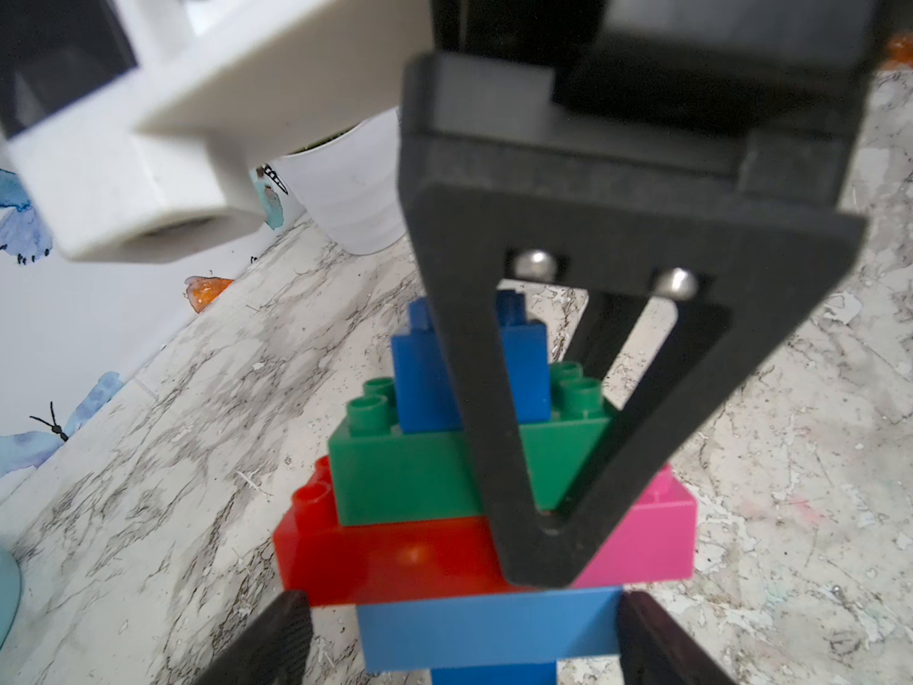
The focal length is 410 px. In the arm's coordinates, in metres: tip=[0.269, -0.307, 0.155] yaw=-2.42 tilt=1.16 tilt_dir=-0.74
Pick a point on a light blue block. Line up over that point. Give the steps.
Light blue block: pixel (536, 627)
Where the gripper would land: (458, 606)
Offset right in the picture ≈ 0.017 m
Offset up in the picture ≈ -0.005 m
Picture right, in the arm's axes = (cos(yaw), sin(yaw)) = (cos(-2.42), sin(-2.42)) = (-0.751, -0.661)
Picture up, in the arm's axes = (-sin(yaw), cos(yaw)) = (0.661, -0.751)
Move = offset right × picture right + offset up × picture up = 0.017 × (-0.751, -0.661) + (-0.005) × (0.661, -0.751) = (-0.016, -0.007) m
New position = tip + move = (0.269, -0.307) + (-0.016, -0.007) = (0.253, -0.314) m
Distance to move = √((-0.016)² + (-0.007)²) = 0.017 m
Lined up before moving (within 0.02 m)? 0.017 < 0.02, so yes
